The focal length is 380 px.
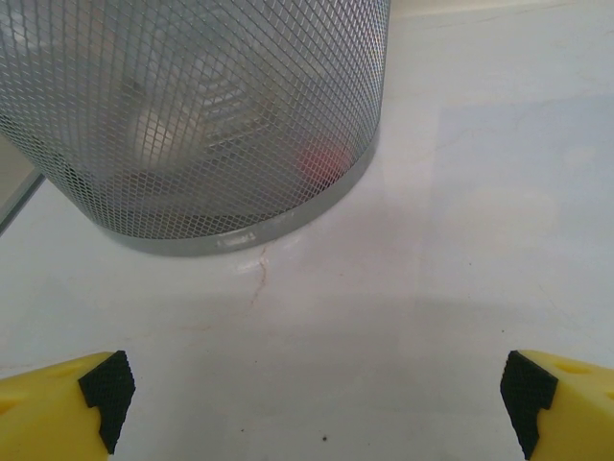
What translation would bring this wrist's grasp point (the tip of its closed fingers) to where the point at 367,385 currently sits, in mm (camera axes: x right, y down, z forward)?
(23, 28, 58)

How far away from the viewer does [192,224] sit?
0.616 ft

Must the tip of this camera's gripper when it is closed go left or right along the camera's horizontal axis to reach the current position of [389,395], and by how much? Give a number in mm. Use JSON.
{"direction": "right", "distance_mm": 30}

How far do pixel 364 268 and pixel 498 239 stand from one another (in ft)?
0.223

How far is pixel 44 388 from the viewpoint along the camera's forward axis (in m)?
0.072

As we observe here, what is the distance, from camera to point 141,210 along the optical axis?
0.595ft

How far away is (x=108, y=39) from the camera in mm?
113

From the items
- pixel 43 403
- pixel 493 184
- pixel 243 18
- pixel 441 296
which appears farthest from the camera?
pixel 493 184

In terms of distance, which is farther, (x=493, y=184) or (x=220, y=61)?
(x=493, y=184)

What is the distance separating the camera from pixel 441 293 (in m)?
0.172

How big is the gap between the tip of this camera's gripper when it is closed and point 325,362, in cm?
7.0

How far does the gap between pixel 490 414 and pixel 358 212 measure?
113 millimetres

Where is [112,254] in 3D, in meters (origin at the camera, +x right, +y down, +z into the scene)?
(-0.114, 0.014, 0.219)

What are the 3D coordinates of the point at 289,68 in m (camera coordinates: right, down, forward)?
(-0.007, -0.060, 0.140)

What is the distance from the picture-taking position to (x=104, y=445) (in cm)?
8.4

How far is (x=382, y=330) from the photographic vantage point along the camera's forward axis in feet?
0.540

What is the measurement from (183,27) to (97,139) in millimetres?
59

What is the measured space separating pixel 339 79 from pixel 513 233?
11.4cm

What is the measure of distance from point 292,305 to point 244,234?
46mm

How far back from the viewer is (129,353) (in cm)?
17.6

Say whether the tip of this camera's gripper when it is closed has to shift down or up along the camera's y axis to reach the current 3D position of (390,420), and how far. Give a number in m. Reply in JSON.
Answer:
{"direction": "down", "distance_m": 0.037}

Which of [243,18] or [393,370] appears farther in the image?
[393,370]

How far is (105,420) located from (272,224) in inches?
4.96

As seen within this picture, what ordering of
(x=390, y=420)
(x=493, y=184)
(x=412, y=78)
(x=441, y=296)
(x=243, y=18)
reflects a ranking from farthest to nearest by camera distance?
(x=412, y=78) → (x=493, y=184) → (x=441, y=296) → (x=390, y=420) → (x=243, y=18)

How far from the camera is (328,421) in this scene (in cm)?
14.5

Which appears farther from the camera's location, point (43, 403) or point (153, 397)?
point (153, 397)

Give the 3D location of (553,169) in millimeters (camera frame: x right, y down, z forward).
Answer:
(137, -34, 209)
